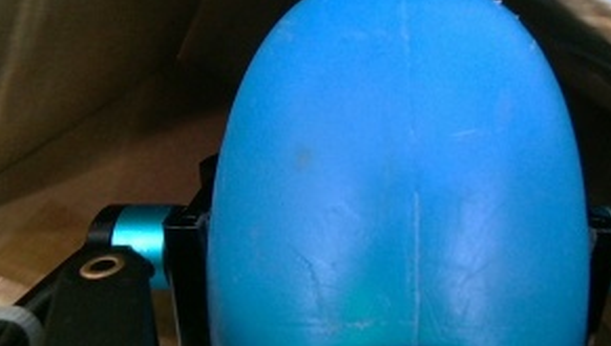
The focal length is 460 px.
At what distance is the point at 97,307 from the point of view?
0.065 meters

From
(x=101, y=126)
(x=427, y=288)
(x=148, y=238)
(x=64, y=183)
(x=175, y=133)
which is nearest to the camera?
(x=427, y=288)

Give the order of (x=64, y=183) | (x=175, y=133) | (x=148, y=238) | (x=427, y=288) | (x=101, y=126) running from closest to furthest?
(x=427, y=288) < (x=148, y=238) < (x=64, y=183) < (x=101, y=126) < (x=175, y=133)

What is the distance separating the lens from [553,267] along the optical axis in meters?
0.065

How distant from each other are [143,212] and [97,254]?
1.4cm

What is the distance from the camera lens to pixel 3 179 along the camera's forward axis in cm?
10.7

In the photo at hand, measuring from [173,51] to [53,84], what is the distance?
106 millimetres

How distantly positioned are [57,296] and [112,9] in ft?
0.265

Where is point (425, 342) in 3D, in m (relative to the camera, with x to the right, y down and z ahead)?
(0.016, 0.023, 0.060)

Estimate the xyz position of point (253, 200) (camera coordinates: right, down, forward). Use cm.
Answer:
(-0.8, 0.4, 7.0)

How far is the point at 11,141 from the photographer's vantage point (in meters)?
0.103

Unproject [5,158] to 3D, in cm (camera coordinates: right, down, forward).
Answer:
(-6.6, -0.3, 10.4)

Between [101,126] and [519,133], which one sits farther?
[101,126]

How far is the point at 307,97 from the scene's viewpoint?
0.232 ft

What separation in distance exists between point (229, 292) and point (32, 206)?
6.5cm

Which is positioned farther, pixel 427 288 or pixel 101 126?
pixel 101 126

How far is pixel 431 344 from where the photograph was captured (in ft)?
0.196

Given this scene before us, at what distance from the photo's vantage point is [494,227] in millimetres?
64

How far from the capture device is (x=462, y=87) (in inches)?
2.68

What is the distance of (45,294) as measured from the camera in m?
0.075

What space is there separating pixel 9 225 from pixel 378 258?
8.2cm

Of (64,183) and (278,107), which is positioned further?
(64,183)
